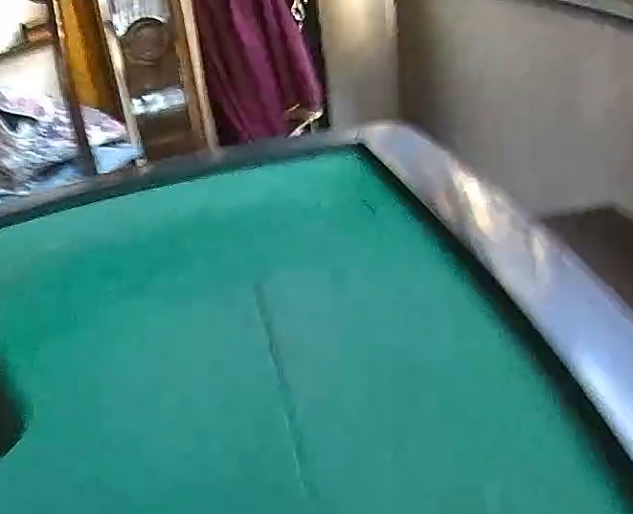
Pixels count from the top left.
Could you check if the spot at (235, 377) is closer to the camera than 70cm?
yes

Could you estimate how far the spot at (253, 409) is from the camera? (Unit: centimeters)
26.9cm

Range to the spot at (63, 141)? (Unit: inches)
64.8in

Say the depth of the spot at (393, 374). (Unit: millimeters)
284mm

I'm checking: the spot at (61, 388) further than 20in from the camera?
no

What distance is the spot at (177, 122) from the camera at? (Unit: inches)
45.3in

